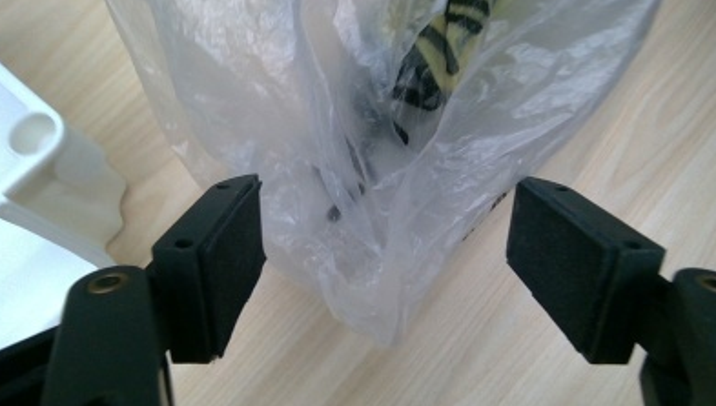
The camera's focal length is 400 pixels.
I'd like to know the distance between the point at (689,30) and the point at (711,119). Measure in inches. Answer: roughly 2.5 in
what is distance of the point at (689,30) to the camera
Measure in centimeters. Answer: 23.7 cm.
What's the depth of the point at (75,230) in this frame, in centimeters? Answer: Estimated at 16.2 cm.
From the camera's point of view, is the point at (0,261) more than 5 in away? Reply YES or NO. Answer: YES
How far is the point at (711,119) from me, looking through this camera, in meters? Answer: Around 0.216 m.
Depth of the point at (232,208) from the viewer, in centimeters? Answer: That's 8.6 cm.
